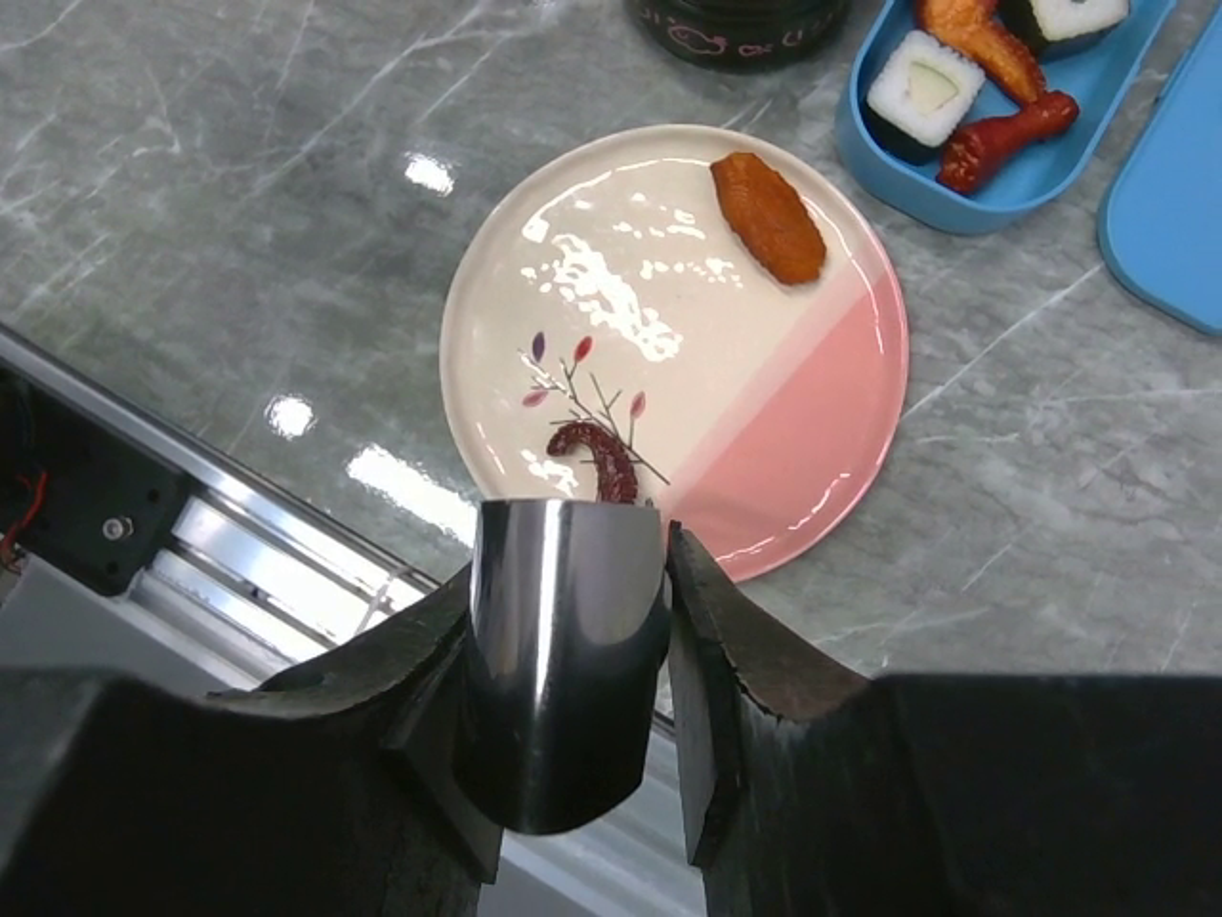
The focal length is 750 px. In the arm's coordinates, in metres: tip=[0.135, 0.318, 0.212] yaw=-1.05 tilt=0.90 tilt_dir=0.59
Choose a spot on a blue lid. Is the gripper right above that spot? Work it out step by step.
Blue lid: at (1159, 214)
Spot straight below the gripper: (598, 547)
Gap right in the picture: about 0.224 m
Gap up in the picture: about 0.130 m
Picture right, in the arm's axes = (cos(yaw), sin(yaw)) = (cos(-1.05), sin(-1.05)) = (0.498, -0.867)
Picture up, in the arm's axes = (-sin(yaw), cos(yaw)) = (0.867, 0.498)
Move = gap right * picture right + gap up * picture up = 0.224 * (0.498, -0.867) + 0.130 * (0.867, 0.498) = (0.224, -0.129) m
Goal = tip + move = (0.135, 0.318) + (0.224, -0.129) = (0.359, 0.189) m
Distance to move = sqrt(0.224^2 + (-0.129)^2) = 0.258 m
Lined up (within 0.02 m)? 0.258 >= 0.02, so no
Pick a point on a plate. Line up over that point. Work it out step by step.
Plate: at (608, 300)
Spot straight below the gripper: (598, 547)
Gap right in the picture: about -0.022 m
Gap up in the picture: about 0.092 m
Picture right, in the arm's axes = (cos(yaw), sin(yaw)) = (cos(-1.05), sin(-1.05)) = (0.498, -0.867)
Picture up, in the arm's axes = (-sin(yaw), cos(yaw)) = (0.867, 0.498)
Move = gap right * picture right + gap up * picture up = -0.022 * (0.498, -0.867) + 0.092 * (0.867, 0.498) = (0.069, 0.065) m
Goal = tip + move = (0.135, 0.318) + (0.069, 0.065) = (0.204, 0.383) m
Distance to move = sqrt(0.069^2 + 0.065^2) = 0.095 m
Lined up already (within 0.02 m)? 0.095 >= 0.02, so no
